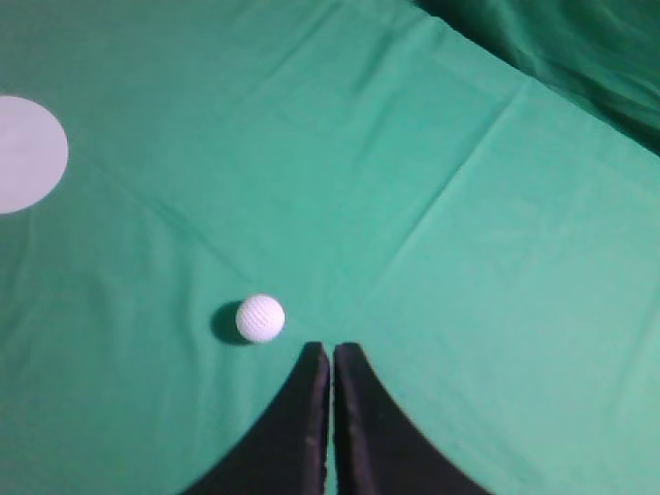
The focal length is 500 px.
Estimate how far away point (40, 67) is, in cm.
53.7
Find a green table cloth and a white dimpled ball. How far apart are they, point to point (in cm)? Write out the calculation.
Green table cloth: pixel (333, 157), depth ≈ 51.5 cm
White dimpled ball: pixel (260, 315), depth ≈ 42.0 cm
Offset in the image plane ≈ 15.7 cm
Depth offset = 51.5 − 42.0 = 9.5 cm
Distance = √(offset in the image plane² + depth offset²) = √(15.7² + 9.5²) = 18.4 cm
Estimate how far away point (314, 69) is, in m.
0.55
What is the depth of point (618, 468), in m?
0.43
